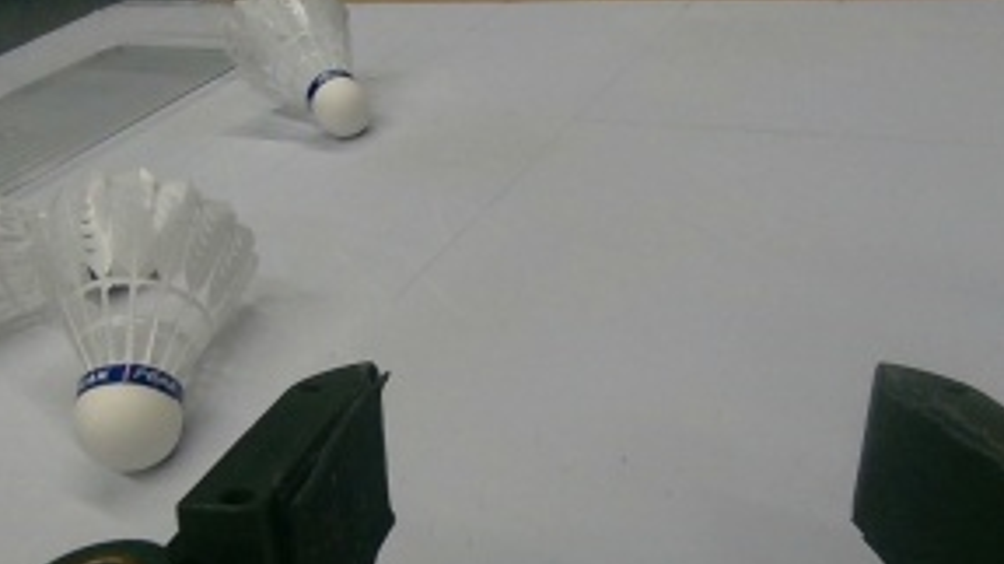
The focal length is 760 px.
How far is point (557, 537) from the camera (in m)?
0.17
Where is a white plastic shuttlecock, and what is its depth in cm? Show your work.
Pixel: (148, 313)
Edges: (73, 419), (179, 182)
Apparent size = √((179 - 73)² + (419 - 182)²) = 260 px
Physical size ≈ 7.4 cm
Distance from the camera = focal length × physical size / apparent size = 760 × 7.4 / 260 = 21.6 cm
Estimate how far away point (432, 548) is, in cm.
17.2
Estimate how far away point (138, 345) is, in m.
0.20
